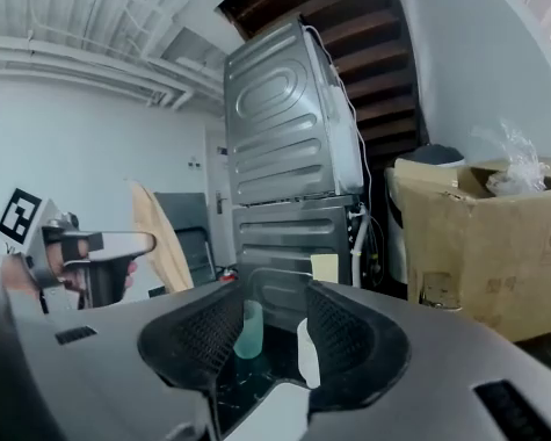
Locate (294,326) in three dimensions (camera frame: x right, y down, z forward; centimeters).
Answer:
(7.3, 43.9, 68.3)

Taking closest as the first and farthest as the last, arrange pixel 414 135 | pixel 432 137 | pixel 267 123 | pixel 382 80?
pixel 267 123
pixel 382 80
pixel 432 137
pixel 414 135

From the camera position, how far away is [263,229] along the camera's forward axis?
694mm

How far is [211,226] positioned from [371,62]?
247.4 cm

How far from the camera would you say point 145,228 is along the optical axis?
194mm

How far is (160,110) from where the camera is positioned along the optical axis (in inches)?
64.42

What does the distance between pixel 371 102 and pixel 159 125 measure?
2400mm

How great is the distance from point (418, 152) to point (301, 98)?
0.853 metres

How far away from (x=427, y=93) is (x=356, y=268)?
190.2 cm

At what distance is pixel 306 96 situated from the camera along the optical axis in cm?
51.5

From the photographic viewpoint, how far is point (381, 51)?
2.924 feet

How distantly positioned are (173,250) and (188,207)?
179.8 centimetres

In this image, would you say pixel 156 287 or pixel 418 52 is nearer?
pixel 418 52

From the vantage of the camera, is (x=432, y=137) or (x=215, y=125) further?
(x=215, y=125)

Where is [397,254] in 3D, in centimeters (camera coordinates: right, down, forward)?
(76.0, 23.7, 97.9)

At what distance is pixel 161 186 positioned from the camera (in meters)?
1.730

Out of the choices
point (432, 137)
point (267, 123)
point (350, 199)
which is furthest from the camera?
point (432, 137)

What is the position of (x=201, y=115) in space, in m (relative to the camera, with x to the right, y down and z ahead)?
(-1.060, -1.437, 2.071)

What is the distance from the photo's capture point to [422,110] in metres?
1.311

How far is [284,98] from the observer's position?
558mm

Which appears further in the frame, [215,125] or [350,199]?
[215,125]

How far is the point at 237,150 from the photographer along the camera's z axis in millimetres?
720

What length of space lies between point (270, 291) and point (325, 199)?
445mm
